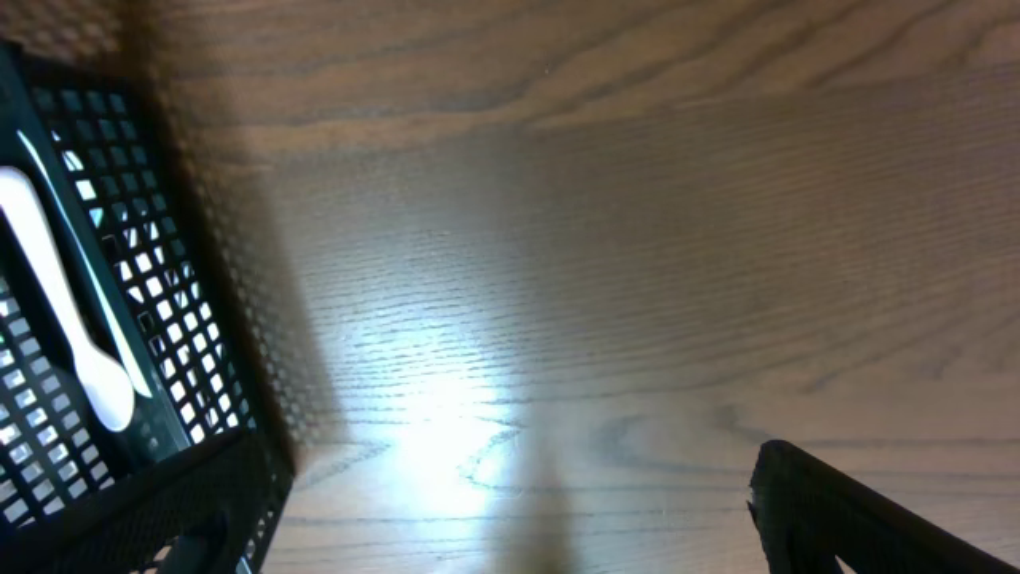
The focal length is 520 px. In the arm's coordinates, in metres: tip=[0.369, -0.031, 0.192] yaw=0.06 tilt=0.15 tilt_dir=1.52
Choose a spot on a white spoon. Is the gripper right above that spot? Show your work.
White spoon: at (104, 380)
Where the gripper would land: (501, 245)
Gap right in the picture ≈ -0.237 m
Gap up in the picture ≈ -0.081 m
Picture right, in the arm's axes = (cos(yaw), sin(yaw)) = (cos(0.06), sin(0.06)) = (0.998, 0.060)
Picture up, in the arm's axes = (-sin(yaw), cos(yaw)) = (-0.060, 0.998)
Move = gap right × picture right + gap up × picture up = -0.237 × (0.998, 0.060) + (-0.081) × (-0.060, 0.998) = (-0.232, -0.095) m
New position = tip + move = (0.369, -0.031) + (-0.232, -0.095) = (0.137, -0.126) m
Length of the move = √((-0.232)² + (-0.095)²) = 0.251 m
Lined up (within 0.02 m)? 0.251 ≥ 0.02, so no
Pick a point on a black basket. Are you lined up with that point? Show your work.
Black basket: at (80, 141)
Where the gripper would land: (501, 245)
Gap right in the picture ≈ -0.180 m
Gap up in the picture ≈ 0.058 m
Picture right, in the arm's axes = (cos(yaw), sin(yaw)) = (cos(0.06), sin(0.06)) = (0.998, 0.060)
Picture up, in the arm's axes = (-sin(yaw), cos(yaw)) = (-0.060, 0.998)
Move = gap right × picture right + gap up × picture up = -0.180 × (0.998, 0.060) + 0.058 × (-0.060, 0.998) = (-0.183, 0.047) m
New position = tip + move = (0.369, -0.031) + (-0.183, 0.047) = (0.186, 0.016) m
Length of the move = √((-0.183)² + 0.047²) = 0.189 m
Lined up (within 0.02 m)? 0.189 ≥ 0.02, so no
